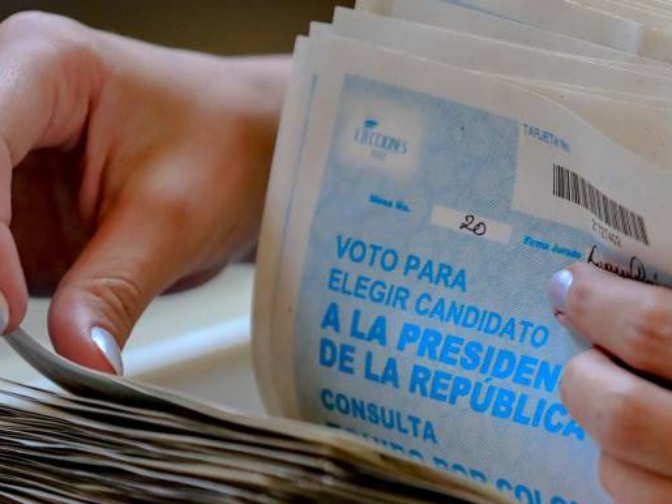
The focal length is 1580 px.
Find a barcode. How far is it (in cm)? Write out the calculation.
Location: (598, 204)
Edges: (555, 175), (649, 240)
Size in the image = sqrt((649 - 555)**2 + (240 - 175)**2) = 114 px
Physical size ~ 2.7 cm
Depth = focal length * physical size / size in the image = 1580 * 2.7 / 114 = 37.4 cm
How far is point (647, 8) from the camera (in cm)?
41.3
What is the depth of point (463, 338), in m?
0.41
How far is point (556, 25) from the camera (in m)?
0.41
